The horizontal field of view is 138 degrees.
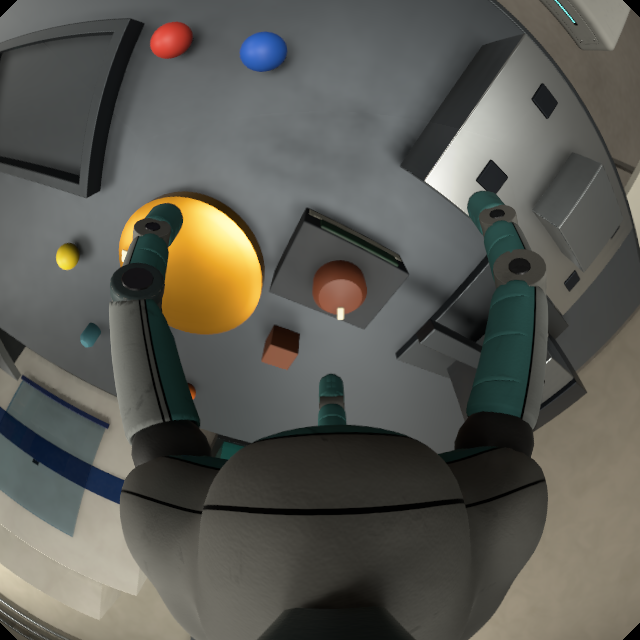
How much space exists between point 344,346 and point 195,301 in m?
0.275

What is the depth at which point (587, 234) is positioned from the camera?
6.95 inches

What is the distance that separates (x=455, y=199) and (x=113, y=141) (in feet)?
1.450

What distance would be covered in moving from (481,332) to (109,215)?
0.685 metres

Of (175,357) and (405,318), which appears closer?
(175,357)

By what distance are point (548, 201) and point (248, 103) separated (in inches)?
13.99

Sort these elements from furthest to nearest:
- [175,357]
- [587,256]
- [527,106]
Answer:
[587,256], [527,106], [175,357]

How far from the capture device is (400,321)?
1.480 feet

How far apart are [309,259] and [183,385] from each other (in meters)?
0.261

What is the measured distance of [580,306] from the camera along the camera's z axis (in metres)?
0.419

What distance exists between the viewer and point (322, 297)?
0.308 meters

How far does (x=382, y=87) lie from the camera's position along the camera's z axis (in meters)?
0.214

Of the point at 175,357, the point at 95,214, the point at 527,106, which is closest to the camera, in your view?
the point at 175,357

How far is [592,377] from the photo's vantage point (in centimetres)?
194.4

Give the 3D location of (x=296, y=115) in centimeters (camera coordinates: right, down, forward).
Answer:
(-2.7, -23.5, 24.1)

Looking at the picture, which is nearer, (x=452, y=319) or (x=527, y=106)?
(x=527, y=106)

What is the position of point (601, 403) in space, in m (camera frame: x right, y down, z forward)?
(3.277, 0.972, 1.716)

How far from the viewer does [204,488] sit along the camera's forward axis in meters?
0.043

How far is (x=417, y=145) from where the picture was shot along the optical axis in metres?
0.248

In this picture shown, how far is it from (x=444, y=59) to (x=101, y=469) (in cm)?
283.1

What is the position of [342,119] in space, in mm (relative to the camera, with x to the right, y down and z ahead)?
(26, -231, 245)

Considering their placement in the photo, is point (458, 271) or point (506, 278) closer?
point (506, 278)

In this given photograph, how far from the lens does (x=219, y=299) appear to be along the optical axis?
0.373 m
